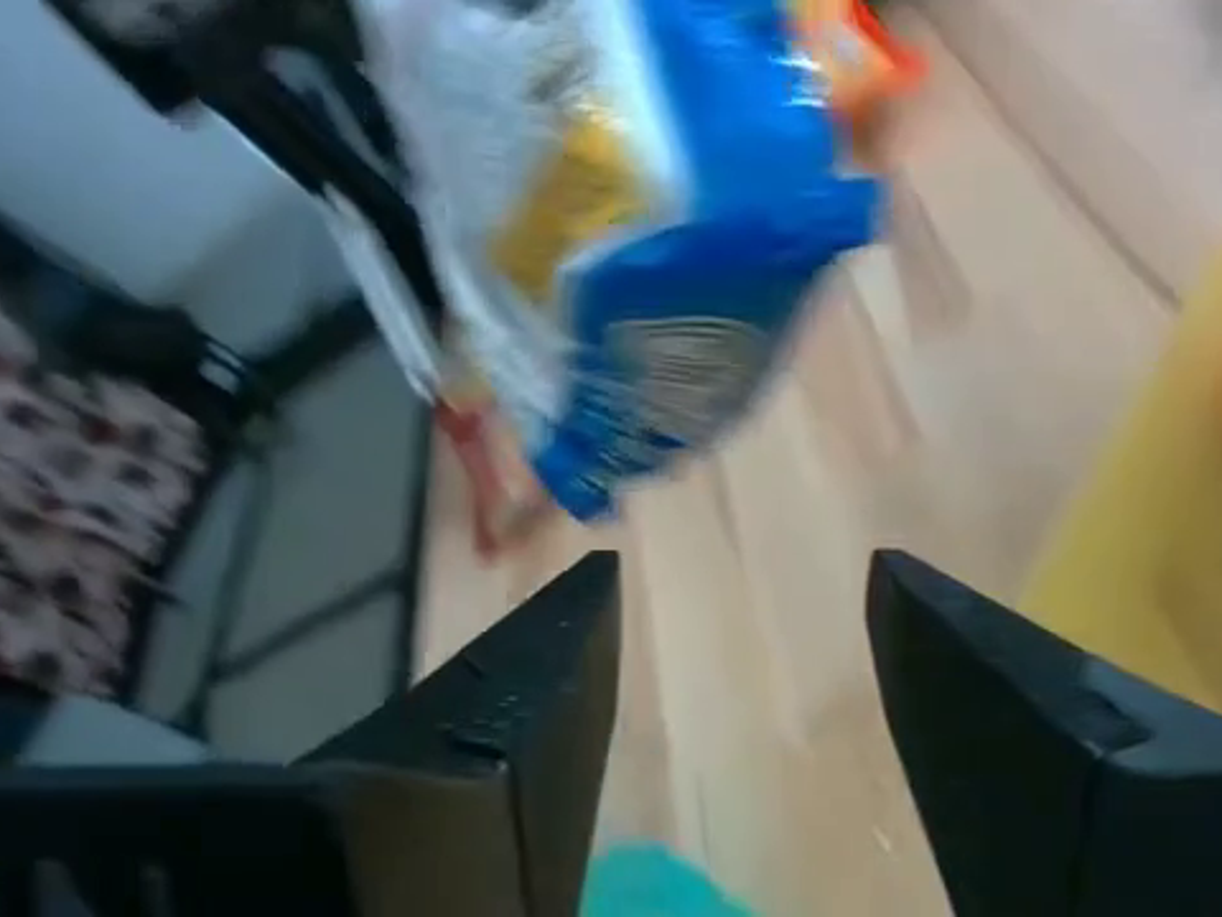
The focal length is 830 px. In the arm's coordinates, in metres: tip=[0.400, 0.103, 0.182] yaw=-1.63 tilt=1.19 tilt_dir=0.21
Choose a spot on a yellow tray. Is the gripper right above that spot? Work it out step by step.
Yellow tray: at (1167, 582)
Where the gripper would land: (1105, 903)
Error right in the picture ≈ 0.046 m
Error up in the picture ≈ 0.082 m
Picture right, in the arm's axes = (cos(yaw), sin(yaw)) = (cos(-1.63), sin(-1.63)) = (-0.059, -0.998)
Picture up, in the arm's axes = (-sin(yaw), cos(yaw)) = (0.998, -0.059)
Move = error right × picture right + error up × picture up = 0.046 × (-0.059, -0.998) + 0.082 × (0.998, -0.059) = (0.079, -0.051) m
Goal = tip + move = (0.400, 0.103) + (0.079, -0.051) = (0.479, 0.052) m
Length of the move = √(0.079² + (-0.051)²) = 0.094 m
Lined up (within 0.02 m)? 0.094 ≥ 0.02, so no
